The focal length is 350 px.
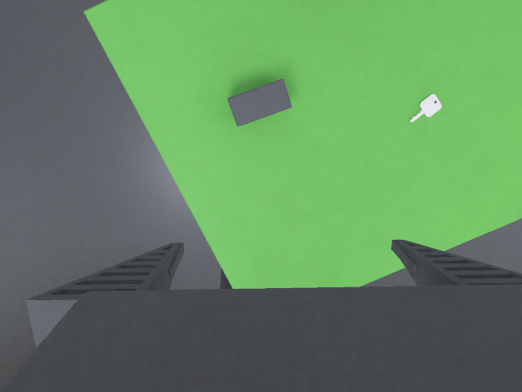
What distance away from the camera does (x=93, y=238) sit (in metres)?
1.489

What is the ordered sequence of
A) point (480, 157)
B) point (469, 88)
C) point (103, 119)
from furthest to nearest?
1. point (103, 119)
2. point (480, 157)
3. point (469, 88)

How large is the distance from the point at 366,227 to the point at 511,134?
0.252 meters

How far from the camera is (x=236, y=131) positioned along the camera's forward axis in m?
0.489

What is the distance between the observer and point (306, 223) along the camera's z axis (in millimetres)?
538

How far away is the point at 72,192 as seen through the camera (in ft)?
4.673

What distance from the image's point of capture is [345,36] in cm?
46.4

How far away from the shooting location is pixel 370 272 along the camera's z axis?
0.572 metres

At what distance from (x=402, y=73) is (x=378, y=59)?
40mm

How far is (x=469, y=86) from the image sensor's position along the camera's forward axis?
1.627 ft

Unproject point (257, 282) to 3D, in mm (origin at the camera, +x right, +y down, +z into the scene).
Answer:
(-6, 139, 561)

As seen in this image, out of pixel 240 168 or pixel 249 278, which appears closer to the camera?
pixel 240 168

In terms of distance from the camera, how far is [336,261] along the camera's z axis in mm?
561

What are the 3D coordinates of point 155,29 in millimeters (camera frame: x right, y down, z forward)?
(-133, -211, 444)

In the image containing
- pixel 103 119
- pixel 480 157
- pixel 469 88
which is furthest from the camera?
pixel 103 119

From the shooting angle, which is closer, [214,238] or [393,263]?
[214,238]

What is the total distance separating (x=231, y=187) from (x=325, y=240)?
170 mm

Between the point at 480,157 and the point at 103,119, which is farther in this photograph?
the point at 103,119

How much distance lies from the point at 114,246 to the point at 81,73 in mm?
705

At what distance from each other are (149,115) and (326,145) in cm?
25.0

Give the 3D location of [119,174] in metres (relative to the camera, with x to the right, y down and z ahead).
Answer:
(-0.573, -0.089, 1.418)

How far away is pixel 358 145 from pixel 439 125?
0.398 ft

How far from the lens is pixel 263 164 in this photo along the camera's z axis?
1.660 ft
